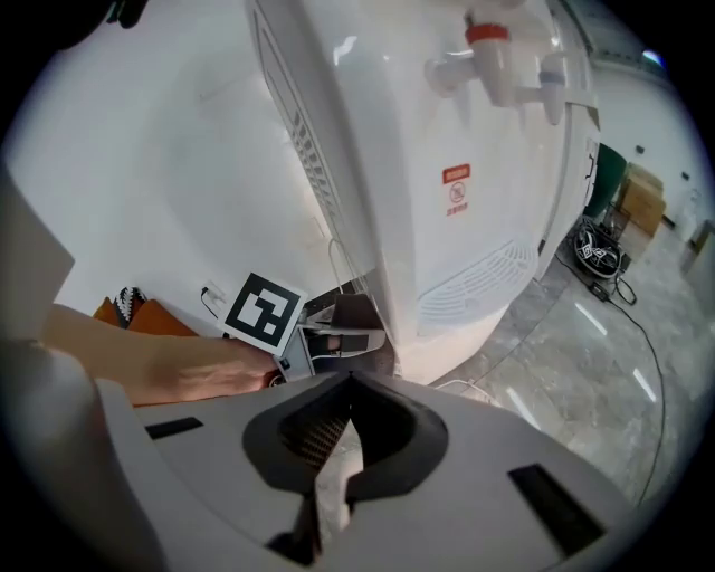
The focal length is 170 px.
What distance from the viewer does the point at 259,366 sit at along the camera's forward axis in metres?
0.14

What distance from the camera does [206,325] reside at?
1.995ft

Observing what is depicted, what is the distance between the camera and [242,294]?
0.423 feet

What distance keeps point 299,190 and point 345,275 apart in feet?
1.30

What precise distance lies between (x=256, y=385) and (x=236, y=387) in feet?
0.07

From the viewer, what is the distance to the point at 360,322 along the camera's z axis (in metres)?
0.22

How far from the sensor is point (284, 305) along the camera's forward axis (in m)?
0.14

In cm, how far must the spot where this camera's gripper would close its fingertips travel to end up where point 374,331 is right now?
10.3

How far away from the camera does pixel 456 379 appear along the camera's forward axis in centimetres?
43.5

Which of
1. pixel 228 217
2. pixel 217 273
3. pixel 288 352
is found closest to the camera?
pixel 288 352

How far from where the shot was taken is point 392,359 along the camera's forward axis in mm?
227

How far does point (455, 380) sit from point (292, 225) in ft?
2.39

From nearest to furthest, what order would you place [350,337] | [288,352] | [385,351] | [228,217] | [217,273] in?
[288,352]
[350,337]
[385,351]
[228,217]
[217,273]

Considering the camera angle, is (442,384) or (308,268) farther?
(308,268)

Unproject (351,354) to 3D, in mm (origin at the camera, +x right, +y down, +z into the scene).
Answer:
(-7, 80, 184)

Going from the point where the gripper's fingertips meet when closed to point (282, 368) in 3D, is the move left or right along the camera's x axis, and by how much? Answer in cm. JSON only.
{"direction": "left", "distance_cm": 6.0}

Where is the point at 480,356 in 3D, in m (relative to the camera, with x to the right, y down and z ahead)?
(0.401, 0.234, 0.450)

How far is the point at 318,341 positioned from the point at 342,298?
70 mm

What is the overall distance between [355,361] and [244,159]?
1.881 ft

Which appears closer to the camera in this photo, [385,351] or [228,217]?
[385,351]

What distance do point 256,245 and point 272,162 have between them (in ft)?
0.89

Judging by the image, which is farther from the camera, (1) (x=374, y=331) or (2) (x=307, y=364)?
(1) (x=374, y=331)

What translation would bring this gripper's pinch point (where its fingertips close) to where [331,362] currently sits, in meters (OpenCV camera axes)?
(-0.026, 0.044, 0.091)

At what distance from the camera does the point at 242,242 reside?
1.625 ft

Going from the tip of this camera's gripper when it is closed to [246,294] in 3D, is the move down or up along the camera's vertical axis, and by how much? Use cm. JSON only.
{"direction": "up", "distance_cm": 4.5}

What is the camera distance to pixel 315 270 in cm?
67.5

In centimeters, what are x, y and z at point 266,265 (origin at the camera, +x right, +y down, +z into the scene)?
(-33.7, -7.2, 57.7)
